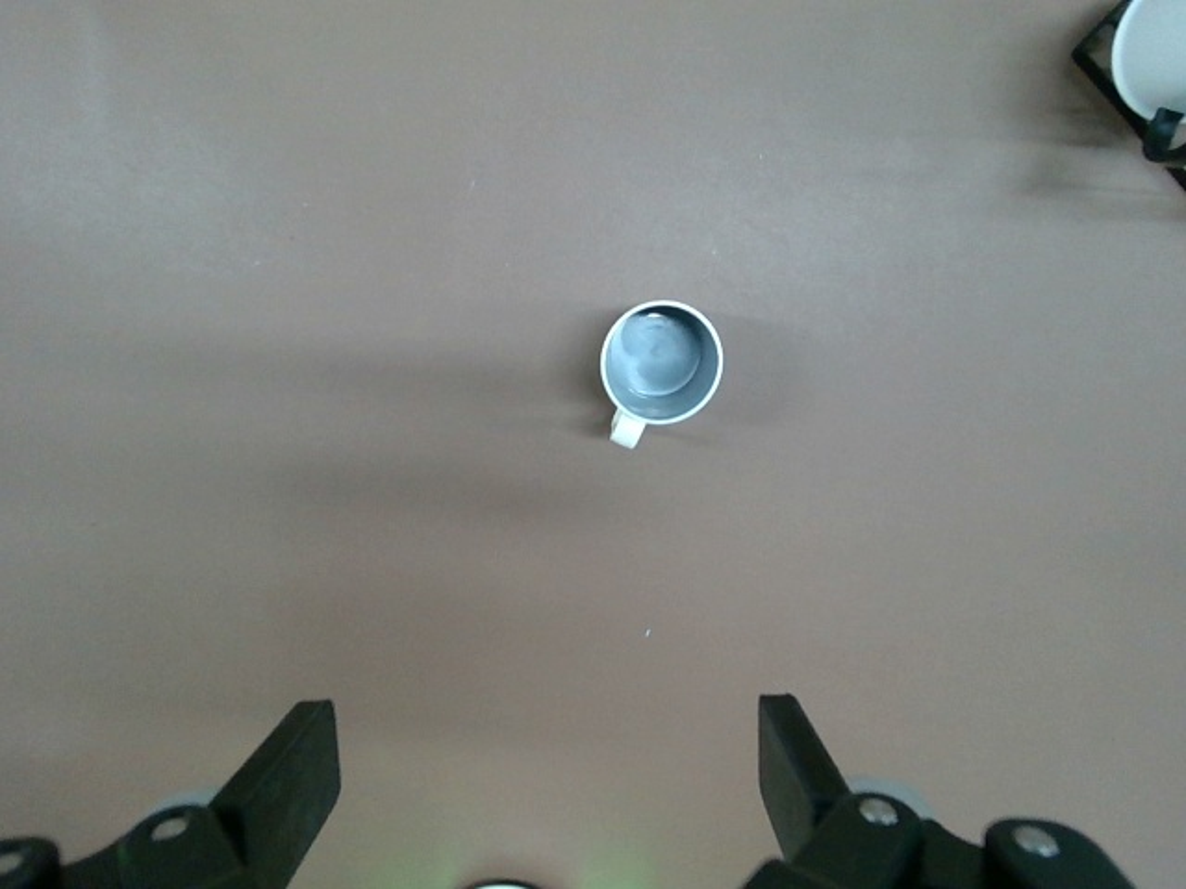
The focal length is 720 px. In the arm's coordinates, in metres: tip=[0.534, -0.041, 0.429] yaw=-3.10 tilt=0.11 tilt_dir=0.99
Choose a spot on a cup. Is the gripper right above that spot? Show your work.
Cup: pixel (660, 352)
Going straight down, the gripper lands at: (612, 411)
Offset right in the picture ~ 0.039 m
Offset up in the picture ~ 0.049 m
Picture right, in the arm's axes = (cos(yaw), sin(yaw)) = (cos(-3.10), sin(-3.10)) = (-0.999, -0.042)
Picture up, in the arm's axes = (-sin(yaw), cos(yaw)) = (0.042, -0.999)
Move = offset right * picture right + offset up * picture up = 0.039 * (-0.999, -0.042) + 0.049 * (0.042, -0.999) = (-0.037, -0.051) m
New position = tip + move = (0.534, -0.041) + (-0.037, -0.051) = (0.497, -0.092) m
Length of the move = sqrt((-0.037)**2 + (-0.051)**2) = 0.063 m
Lined up (within 0.02 m)? 0.063 >= 0.02, so no
